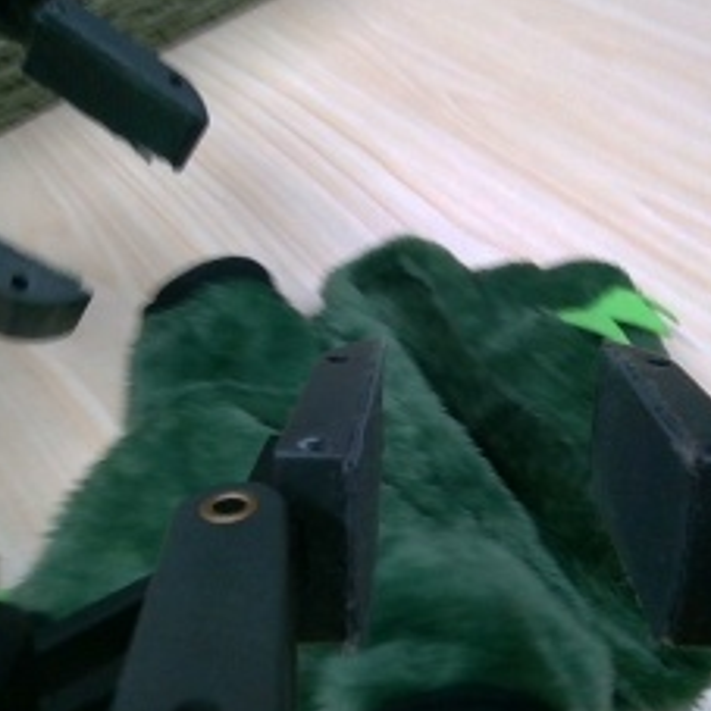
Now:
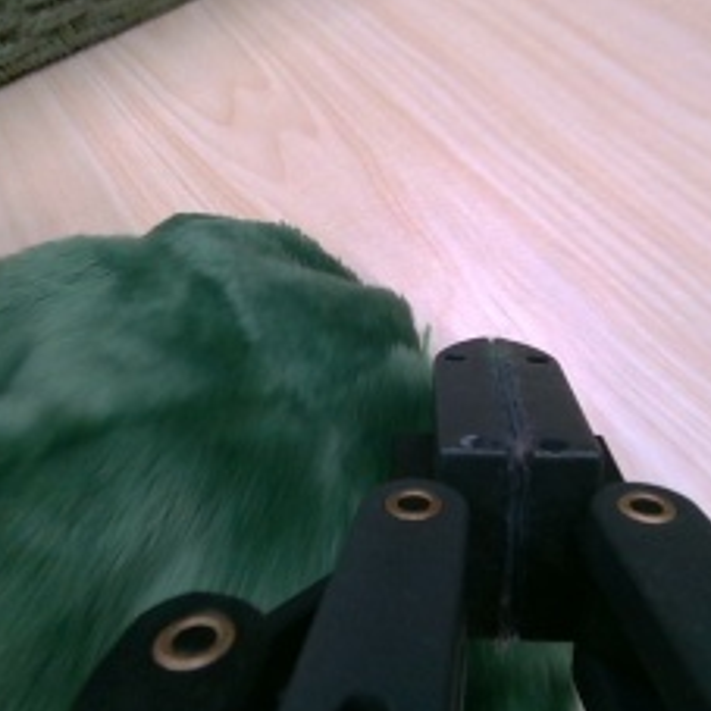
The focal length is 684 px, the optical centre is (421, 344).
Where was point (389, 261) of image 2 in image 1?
hidden
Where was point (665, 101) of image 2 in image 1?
[453, 229]
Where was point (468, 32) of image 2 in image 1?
[271, 163]
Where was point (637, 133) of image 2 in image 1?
hidden
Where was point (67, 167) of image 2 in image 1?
out of view
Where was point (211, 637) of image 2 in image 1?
on the gripper
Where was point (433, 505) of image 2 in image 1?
on the gripper
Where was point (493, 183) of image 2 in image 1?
hidden
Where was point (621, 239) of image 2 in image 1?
hidden
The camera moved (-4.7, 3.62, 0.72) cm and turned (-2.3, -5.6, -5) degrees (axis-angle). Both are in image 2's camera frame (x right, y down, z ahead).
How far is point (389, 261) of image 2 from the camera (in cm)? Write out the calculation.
In image 1: hidden, so can't triangulate
Estimated depth ≈ 21.6 cm
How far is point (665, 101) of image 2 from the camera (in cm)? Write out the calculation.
In image 1: (453, 229)
Lens distortion: small
Corrected for the turn = (453, 229) rotated by (2.3, 5.6, 5) degrees = (532, 205)
Shift in x = 532 - 665 = -133 px
Pixels from centre = 532 - 421 = 111 px
Depth = (focal length · move right - pixels from centre · move ahead) / shift = (684 · (-4.7) - 111 · 0.72) / (-133) = (-3214.8 - 79.92) / (-133) = -3294.72 / (-133) = 24.8 cm
